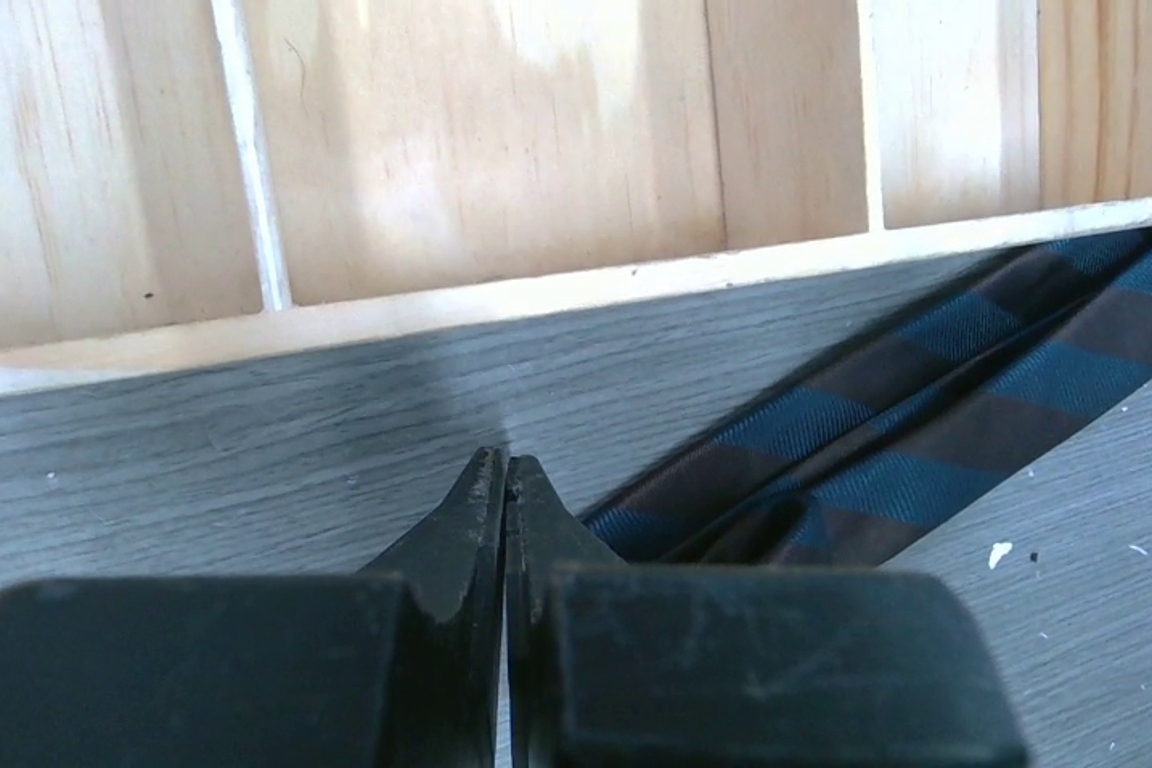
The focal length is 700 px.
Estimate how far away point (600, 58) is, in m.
0.158
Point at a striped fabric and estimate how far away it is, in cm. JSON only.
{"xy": [861, 455], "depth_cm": 18.5}
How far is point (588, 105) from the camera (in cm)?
15.8
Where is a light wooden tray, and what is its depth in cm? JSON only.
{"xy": [214, 180], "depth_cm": 13.6}
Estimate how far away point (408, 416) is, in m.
0.156
